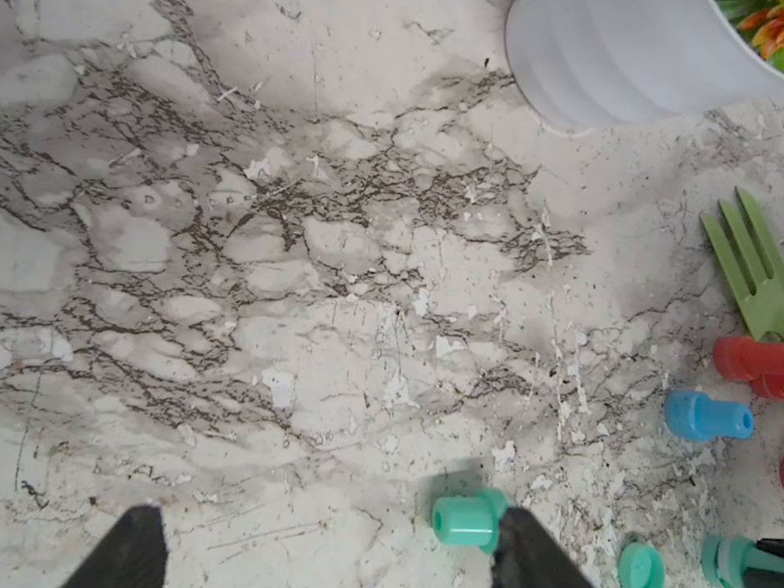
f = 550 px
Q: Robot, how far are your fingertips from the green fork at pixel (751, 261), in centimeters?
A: around 41.9 cm
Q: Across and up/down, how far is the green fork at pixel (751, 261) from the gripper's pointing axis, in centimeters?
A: right 30.2 cm, then down 11.1 cm
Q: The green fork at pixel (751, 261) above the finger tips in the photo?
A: yes
